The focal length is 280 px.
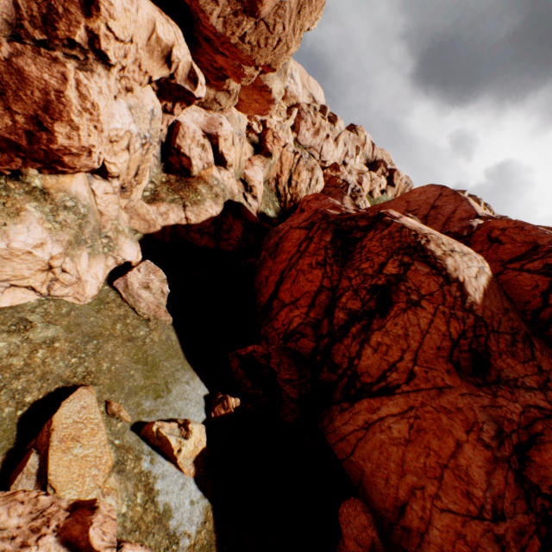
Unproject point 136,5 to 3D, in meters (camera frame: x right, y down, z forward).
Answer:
(-4.91, -9.53, 9.73)

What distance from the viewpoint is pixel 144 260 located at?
1681cm

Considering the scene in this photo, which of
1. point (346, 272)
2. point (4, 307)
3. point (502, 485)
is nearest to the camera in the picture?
point (4, 307)

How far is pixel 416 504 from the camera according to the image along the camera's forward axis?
11953mm

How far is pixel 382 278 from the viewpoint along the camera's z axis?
15.1m

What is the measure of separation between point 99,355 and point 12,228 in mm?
5528

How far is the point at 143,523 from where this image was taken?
8.35 meters

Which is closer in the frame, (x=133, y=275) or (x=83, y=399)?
(x=83, y=399)

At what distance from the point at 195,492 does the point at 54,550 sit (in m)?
4.52

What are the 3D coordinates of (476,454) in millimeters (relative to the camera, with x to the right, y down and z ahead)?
(8600, 7638, 11836)

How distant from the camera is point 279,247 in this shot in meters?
22.4

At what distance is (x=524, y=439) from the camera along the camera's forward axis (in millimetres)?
12281

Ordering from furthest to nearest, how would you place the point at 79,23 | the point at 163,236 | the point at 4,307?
the point at 163,236 > the point at 4,307 > the point at 79,23

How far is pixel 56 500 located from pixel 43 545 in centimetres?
83

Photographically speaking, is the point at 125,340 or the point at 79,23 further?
the point at 125,340

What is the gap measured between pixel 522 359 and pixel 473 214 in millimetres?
26010

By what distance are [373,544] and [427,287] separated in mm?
10976

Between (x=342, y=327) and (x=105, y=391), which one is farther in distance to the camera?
(x=342, y=327)

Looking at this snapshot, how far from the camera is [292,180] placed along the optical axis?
1539 inches

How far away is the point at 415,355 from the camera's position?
1427 centimetres

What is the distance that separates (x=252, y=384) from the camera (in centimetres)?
1477

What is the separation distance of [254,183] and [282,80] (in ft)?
33.0

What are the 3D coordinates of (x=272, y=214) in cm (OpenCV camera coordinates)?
(-39, -793, 3547)
